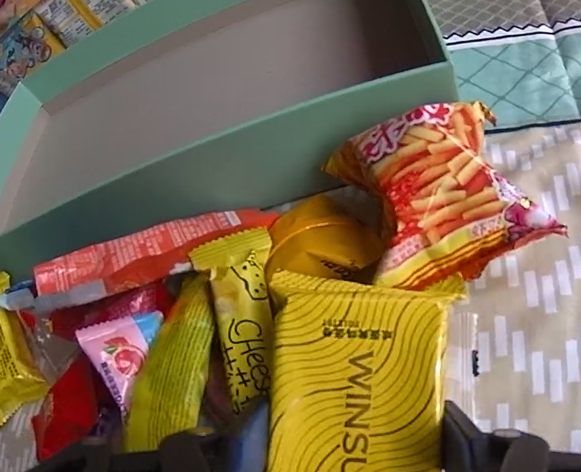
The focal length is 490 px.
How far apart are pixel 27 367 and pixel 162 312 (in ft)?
0.372

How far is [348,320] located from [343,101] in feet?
0.365

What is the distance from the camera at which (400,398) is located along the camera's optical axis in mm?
125

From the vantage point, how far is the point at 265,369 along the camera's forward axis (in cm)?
17.6

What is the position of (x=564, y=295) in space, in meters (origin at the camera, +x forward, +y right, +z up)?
(0.172, 0.109, -0.022)

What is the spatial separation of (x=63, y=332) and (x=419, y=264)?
19.2cm

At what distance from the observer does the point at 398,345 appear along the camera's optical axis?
13.2cm

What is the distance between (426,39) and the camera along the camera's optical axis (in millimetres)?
264

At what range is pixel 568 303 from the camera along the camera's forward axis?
16.9 cm

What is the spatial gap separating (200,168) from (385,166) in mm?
104

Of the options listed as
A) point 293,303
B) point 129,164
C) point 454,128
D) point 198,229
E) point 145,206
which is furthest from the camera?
point 129,164

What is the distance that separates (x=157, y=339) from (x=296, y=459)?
0.328 ft

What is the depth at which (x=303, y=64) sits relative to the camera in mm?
327

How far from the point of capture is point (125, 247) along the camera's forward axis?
0.216 metres

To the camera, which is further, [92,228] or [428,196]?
[92,228]

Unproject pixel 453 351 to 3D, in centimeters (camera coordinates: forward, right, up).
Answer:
(17.8, 6.3, -4.4)

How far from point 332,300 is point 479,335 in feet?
0.242

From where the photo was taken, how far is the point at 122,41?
422mm

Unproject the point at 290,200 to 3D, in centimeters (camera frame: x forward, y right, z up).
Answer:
(26.6, 0.0, 1.9)

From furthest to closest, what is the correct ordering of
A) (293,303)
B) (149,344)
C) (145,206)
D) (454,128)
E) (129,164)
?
(129,164) > (145,206) > (149,344) > (454,128) > (293,303)

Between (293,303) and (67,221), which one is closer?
(293,303)

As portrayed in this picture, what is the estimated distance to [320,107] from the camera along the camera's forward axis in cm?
21.4

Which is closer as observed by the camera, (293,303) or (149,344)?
(293,303)
